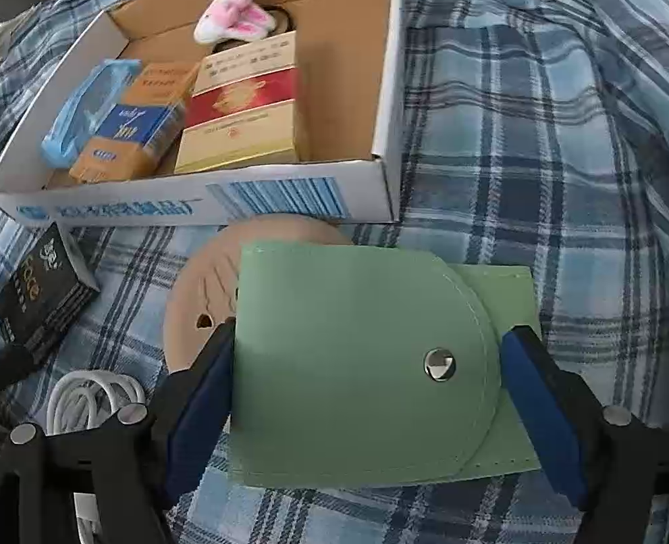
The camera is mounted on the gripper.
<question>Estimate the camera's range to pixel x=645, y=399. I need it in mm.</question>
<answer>around 101 mm</answer>
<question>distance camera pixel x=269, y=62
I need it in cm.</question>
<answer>around 17.9 cm</answer>
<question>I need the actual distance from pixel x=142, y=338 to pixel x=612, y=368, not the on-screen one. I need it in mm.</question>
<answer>around 180 mm</answer>
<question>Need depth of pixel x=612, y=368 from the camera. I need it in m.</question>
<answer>around 0.110 m</answer>
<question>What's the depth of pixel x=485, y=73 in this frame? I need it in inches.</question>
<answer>around 6.8 in</answer>
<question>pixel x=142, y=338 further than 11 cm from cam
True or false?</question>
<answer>true</answer>
